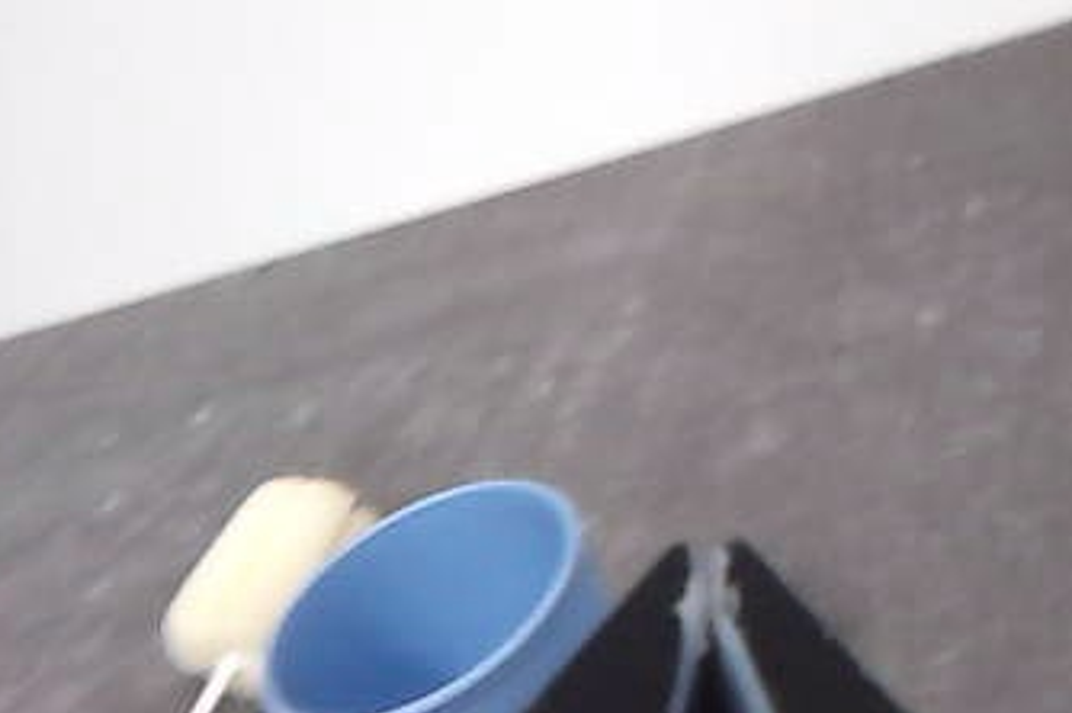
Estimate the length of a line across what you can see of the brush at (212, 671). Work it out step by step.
Actual size ≈ 4.1 cm
Opposite edges: (160, 636), (254, 699)
Size in pixels = √((254 - 160)² + (699 - 636)²) = 113 px
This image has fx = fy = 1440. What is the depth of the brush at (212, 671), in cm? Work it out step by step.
Distance from the camera = focal length · actual size / size in pixels = 1440 · 4.1 / 113 = 52.2 cm
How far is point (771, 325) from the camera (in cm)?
61.3
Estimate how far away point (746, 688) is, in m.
0.10
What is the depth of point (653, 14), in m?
0.81
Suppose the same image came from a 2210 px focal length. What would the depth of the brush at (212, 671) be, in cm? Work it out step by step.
Distance from the camera = focal length · actual size / size in pixels = 2210 · 4.1 / 113 = 80.2 cm
